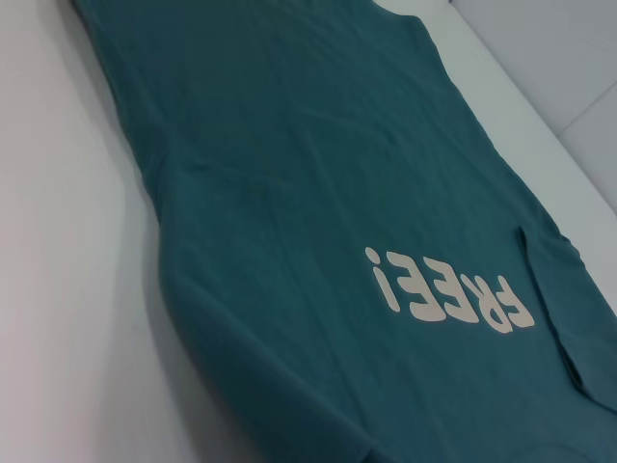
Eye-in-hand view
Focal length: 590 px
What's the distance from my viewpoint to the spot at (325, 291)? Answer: 32.3 centimetres
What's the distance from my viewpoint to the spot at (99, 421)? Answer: 20.7 centimetres
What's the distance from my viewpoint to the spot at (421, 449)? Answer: 28.8 centimetres
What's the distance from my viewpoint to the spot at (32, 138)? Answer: 27.1 centimetres
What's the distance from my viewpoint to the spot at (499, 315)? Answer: 43.2 centimetres
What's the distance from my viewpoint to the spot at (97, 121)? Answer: 30.7 centimetres
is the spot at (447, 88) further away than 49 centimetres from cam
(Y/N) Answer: Y
